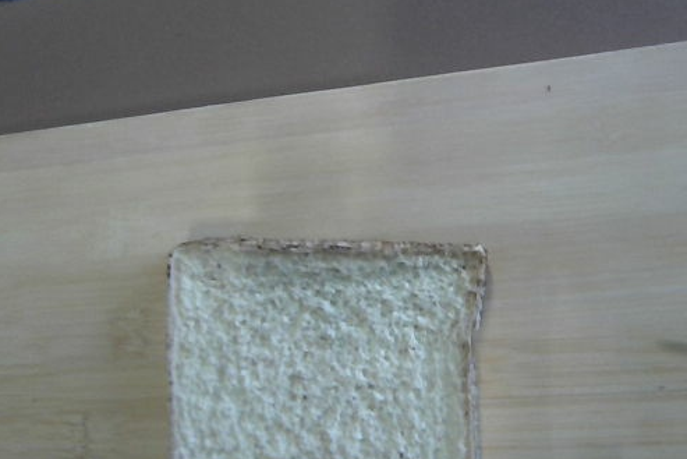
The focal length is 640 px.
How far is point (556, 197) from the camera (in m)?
0.22
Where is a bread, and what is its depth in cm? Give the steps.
Pixel: (294, 363)
Edges: (169, 356), (471, 356)
Apparent span = 471 − 169 = 302 px
True span ≈ 10.7 cm
Distance = focal length × true span / apparent span = 640 × 10.7 / 302 = 22.7 cm
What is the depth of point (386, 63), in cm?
25.1
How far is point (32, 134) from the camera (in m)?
0.26
